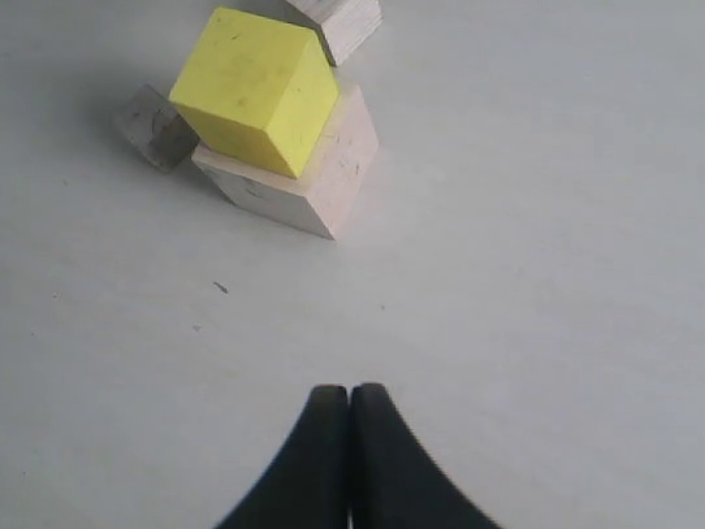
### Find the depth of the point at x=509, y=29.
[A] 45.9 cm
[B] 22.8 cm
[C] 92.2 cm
[A]

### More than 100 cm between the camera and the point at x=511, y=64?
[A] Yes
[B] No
[B]

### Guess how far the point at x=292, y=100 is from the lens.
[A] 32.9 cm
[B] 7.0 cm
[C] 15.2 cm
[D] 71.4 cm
[A]

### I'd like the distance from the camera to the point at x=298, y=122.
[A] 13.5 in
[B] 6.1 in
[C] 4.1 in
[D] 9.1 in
[A]

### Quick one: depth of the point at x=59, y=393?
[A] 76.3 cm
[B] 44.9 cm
[B]

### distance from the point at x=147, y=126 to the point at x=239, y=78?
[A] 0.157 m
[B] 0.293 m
[A]

